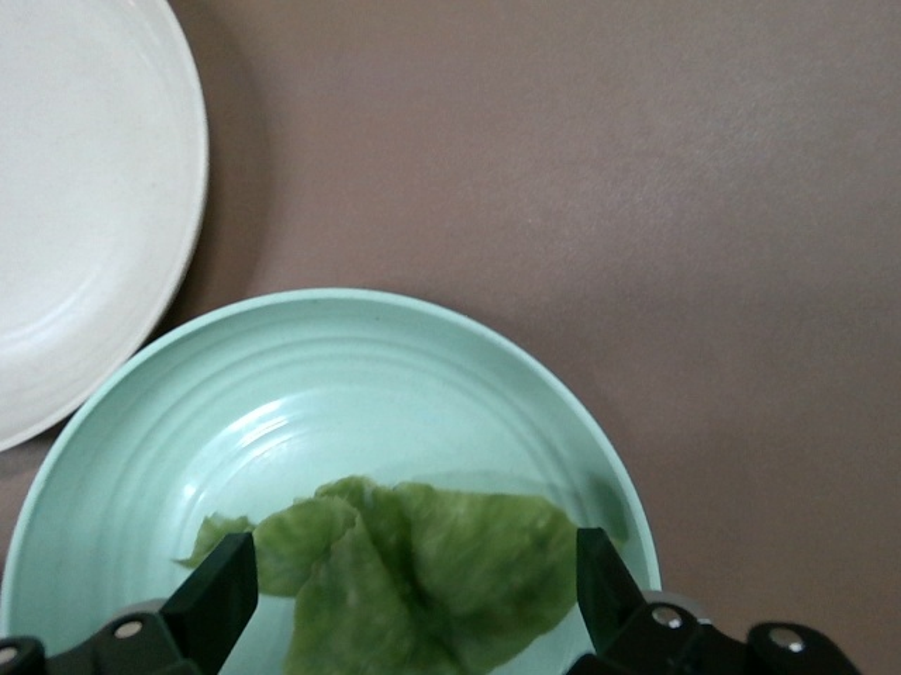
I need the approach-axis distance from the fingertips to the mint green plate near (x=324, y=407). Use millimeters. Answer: Looks like 23 millimeters.
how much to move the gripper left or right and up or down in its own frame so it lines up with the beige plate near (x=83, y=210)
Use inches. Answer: To line the gripper up with the beige plate near (x=83, y=210) in its own frame, it should move 4.6 inches left and 4.0 inches up.
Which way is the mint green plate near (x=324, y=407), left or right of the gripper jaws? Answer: Confirmed: left.
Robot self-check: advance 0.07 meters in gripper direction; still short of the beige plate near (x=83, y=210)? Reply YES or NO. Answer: NO
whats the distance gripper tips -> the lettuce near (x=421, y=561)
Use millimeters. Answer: The lettuce near (x=421, y=561) is 7 millimeters away.
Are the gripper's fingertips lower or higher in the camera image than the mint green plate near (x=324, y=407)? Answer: The gripper's fingertips are lower in the camera image.
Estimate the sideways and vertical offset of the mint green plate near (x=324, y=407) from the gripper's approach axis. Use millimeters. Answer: The gripper should go 32 millimeters left and 35 millimeters up.
